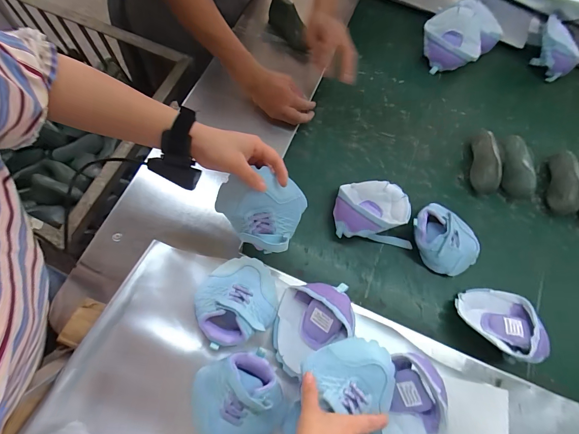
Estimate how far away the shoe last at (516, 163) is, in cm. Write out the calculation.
Edge pixels: (520, 136), (518, 199)
Actual size ~ 13.2 cm
Apparent size = sqrt((520 - 518)**2 + (199 - 136)**2) = 63 px
Focal length ~ 310 px
Depth = focal length * actual size / apparent size = 310 * 13.2 / 63 = 65.0 cm
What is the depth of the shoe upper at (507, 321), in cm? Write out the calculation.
Edge pixels: (459, 292), (546, 358)
Actual size ~ 18.8 cm
Apparent size = sqrt((546 - 459)**2 + (358 - 292)**2) = 109 px
Depth = focal length * actual size / apparent size = 310 * 18.8 / 109 = 53.5 cm
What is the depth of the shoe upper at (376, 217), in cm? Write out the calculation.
Edge pixels: (332, 214), (411, 214)
Actual size ~ 15.0 cm
Apparent size = 411 - 332 = 79 px
Depth = focal length * actual size / apparent size = 310 * 15.0 / 79 = 58.9 cm
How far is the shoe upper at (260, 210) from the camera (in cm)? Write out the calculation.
Edge pixels: (219, 188), (297, 225)
Actual size ~ 12.7 cm
Apparent size = sqrt((297 - 219)**2 + (225 - 188)**2) = 86 px
Depth = focal length * actual size / apparent size = 310 * 12.7 / 86 = 45.8 cm
